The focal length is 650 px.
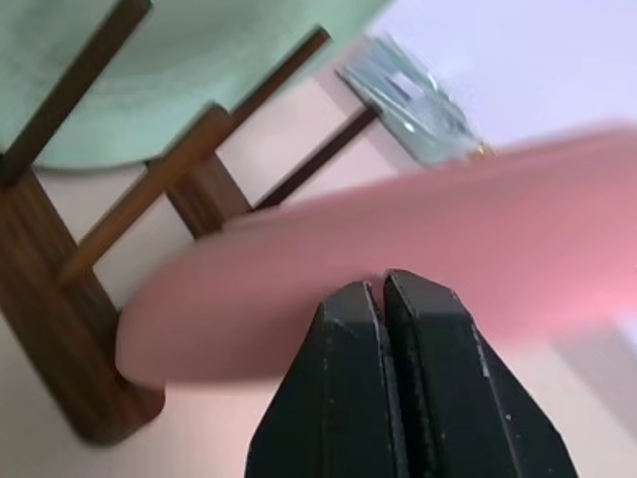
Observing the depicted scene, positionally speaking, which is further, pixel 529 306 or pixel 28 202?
pixel 28 202

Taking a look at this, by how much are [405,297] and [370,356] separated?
0.048ft

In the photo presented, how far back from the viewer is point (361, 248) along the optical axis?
0.360 ft

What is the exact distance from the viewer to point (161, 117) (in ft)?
0.904

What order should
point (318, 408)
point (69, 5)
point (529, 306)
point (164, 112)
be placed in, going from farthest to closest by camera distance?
point (164, 112) → point (69, 5) → point (529, 306) → point (318, 408)

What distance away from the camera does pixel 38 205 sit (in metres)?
0.218

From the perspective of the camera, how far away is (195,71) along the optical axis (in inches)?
10.75

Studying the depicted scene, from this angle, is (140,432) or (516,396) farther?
(140,432)

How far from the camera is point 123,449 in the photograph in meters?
0.205

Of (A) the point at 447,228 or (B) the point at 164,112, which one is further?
(B) the point at 164,112

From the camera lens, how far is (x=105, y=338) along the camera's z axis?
207 millimetres

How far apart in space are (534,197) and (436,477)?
0.060 metres

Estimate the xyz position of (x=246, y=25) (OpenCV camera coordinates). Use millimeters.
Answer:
(-30, -89, 271)

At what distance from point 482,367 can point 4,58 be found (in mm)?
178

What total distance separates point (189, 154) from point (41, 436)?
0.094 metres

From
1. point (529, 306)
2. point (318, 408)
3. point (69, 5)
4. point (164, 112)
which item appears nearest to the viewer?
point (318, 408)

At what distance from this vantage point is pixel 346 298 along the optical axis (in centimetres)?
8.6

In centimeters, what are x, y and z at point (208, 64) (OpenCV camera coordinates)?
(-4.6, -7.4, 27.6)

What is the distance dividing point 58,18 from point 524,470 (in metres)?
0.191

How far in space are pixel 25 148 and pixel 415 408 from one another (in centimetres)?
17.8

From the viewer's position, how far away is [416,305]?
0.266 feet

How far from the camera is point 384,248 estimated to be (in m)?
0.108

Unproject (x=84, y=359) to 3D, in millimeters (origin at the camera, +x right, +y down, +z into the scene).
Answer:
(-73, 38, 200)
